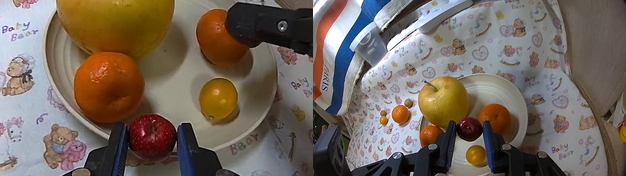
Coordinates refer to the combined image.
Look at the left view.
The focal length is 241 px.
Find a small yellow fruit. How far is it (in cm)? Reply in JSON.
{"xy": [217, 97], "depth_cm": 16.0}
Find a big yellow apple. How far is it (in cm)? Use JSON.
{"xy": [114, 1], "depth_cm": 13.9}
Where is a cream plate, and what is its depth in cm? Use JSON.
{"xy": [261, 114], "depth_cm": 15.3}
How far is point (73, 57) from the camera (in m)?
0.185
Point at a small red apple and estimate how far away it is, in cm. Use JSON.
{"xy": [151, 137], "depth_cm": 11.2}
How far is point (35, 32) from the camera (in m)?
0.204
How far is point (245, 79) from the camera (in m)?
0.198
